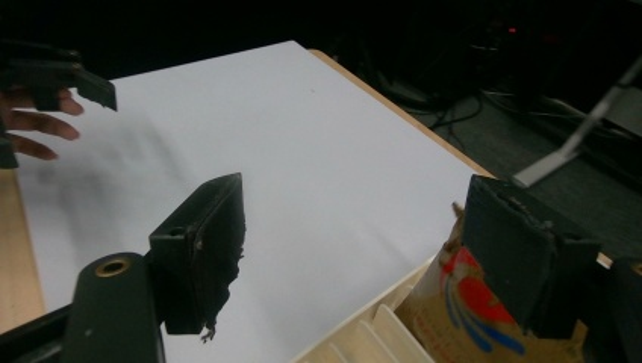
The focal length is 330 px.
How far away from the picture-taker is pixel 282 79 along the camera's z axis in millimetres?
585

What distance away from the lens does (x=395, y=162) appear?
0.46m

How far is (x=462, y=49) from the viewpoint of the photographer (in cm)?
152.4

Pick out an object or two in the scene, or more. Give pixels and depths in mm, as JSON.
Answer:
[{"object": "packet", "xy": [461, 303], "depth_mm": 180}]

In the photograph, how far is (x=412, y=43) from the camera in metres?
1.53

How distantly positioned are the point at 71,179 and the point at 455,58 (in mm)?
1569

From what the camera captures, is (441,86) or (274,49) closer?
(274,49)

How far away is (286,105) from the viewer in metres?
0.53

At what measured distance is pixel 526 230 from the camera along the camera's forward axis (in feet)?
0.23

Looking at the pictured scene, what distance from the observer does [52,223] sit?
0.35 meters

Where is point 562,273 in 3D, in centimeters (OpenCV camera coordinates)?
(4.7, 1.8, 6.4)

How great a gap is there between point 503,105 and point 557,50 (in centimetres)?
34.9

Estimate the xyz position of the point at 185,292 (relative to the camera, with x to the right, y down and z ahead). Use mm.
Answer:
(-27, 23, 67)

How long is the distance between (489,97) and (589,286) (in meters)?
2.10

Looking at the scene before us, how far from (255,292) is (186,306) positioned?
10.26 inches

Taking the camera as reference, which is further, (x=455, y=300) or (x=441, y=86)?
(x=441, y=86)

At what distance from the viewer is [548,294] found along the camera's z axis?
66 millimetres

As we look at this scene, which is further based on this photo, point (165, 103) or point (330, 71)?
point (330, 71)
